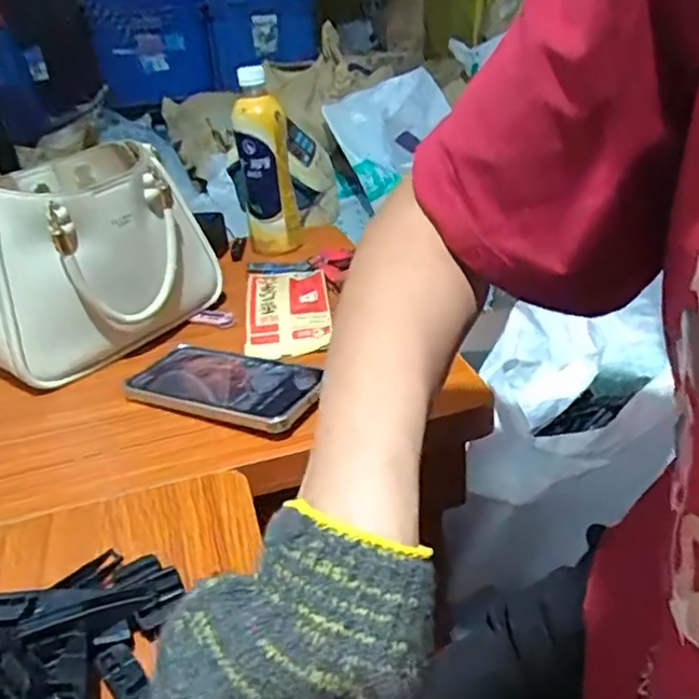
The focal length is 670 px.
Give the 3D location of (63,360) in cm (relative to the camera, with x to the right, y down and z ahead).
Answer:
(-25.6, 1.0, 59.5)

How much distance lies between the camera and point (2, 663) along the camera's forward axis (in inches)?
11.95

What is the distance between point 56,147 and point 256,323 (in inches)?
36.26

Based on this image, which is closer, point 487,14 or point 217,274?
point 217,274

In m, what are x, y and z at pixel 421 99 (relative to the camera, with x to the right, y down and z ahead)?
(0.195, -0.677, 1.807)

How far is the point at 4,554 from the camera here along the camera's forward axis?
0.41 meters

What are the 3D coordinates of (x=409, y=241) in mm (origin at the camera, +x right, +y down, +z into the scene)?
(28, -51, 315)

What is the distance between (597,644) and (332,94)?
6.142 ft

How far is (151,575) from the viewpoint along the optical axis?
1.216ft

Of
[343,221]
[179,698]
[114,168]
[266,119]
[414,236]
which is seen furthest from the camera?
[343,221]

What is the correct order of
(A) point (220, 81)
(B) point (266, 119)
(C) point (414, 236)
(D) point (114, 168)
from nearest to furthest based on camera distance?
(C) point (414, 236) < (D) point (114, 168) < (B) point (266, 119) < (A) point (220, 81)

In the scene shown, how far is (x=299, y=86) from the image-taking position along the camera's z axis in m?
1.95

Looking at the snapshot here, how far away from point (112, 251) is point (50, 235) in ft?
0.21

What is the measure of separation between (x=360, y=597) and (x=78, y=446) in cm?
36.6

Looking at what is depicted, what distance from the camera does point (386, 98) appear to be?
184.7cm

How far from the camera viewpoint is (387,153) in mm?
1866

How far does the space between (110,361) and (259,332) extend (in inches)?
5.45

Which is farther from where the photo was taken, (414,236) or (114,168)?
(114,168)

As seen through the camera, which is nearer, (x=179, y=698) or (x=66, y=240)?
(x=179, y=698)

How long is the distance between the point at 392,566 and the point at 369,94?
180.1 centimetres

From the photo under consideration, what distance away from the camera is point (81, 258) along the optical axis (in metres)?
0.55

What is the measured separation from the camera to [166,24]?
2.23 meters

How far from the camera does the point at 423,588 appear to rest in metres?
0.22
